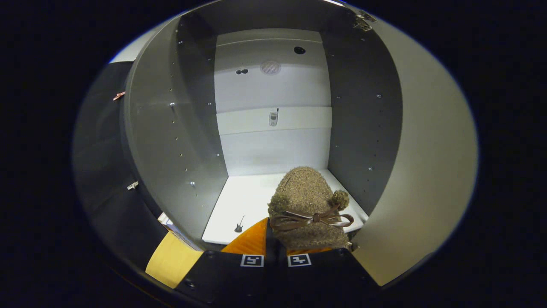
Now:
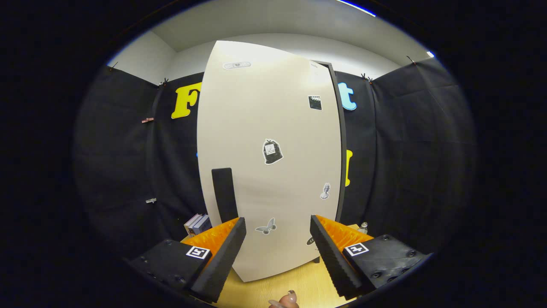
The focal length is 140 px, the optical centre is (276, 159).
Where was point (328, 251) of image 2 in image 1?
on the gripper
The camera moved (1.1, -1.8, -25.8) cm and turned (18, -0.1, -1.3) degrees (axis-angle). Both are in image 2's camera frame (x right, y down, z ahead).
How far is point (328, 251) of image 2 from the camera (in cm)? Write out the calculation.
Match in image 1: it moves with the camera, so can't triangulate
Depth by eye ≈ 7.8 cm
